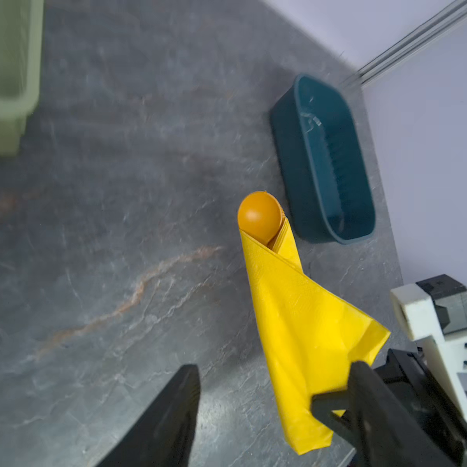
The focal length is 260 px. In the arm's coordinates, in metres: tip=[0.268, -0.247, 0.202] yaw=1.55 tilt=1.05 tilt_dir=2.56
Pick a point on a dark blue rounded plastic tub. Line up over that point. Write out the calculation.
Dark blue rounded plastic tub: at (327, 188)
Spot straight below the gripper: (118, 357)
Gap right in the picture ~ 0.300 m
Gap up in the picture ~ 0.250 m
Picture right, in the arm's axes = (cos(yaw), sin(yaw)) = (cos(1.55), sin(1.55)) = (0.021, 1.000)
Picture up, in the arm's axes = (-sin(yaw), cos(yaw)) = (-1.000, 0.021)
Move = gap right * picture right + gap up * picture up = 0.300 * (0.021, 1.000) + 0.250 * (-1.000, 0.021) = (-0.244, 0.305) m
Goal = tip + move = (0.268, -0.247) + (-0.244, 0.305) = (0.024, 0.058) m
Length of the move = sqrt((-0.244)**2 + 0.305**2) = 0.391 m
Lined up to begin with (within 0.02 m)? 0.391 >= 0.02, so no
